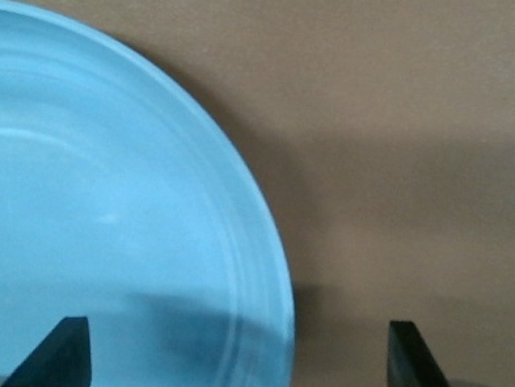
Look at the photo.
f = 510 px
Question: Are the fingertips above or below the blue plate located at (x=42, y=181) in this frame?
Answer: below

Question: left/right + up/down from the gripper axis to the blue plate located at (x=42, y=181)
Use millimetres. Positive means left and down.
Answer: 66, -48

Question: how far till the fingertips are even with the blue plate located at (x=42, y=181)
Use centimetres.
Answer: 0.8

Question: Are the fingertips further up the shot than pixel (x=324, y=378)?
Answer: yes

